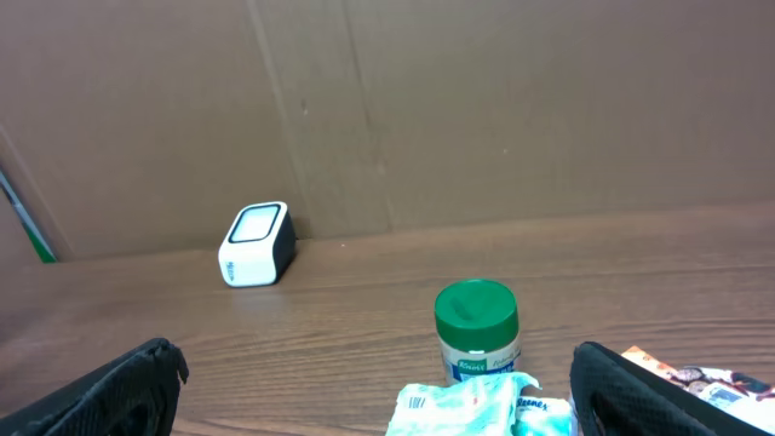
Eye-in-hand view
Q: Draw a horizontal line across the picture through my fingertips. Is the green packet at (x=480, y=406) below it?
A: Yes.
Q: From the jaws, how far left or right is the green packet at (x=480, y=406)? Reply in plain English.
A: Something like 6.7 cm to the right.
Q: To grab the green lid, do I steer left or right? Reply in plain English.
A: Right, no doubt.
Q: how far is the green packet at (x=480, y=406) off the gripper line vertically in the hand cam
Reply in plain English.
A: Jog 16.4 cm down.
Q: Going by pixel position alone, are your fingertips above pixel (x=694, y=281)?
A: No.
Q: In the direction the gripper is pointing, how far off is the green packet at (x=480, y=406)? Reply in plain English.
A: Looks like 12.3 cm.
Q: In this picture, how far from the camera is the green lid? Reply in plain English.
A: About 29.5 cm from the camera.
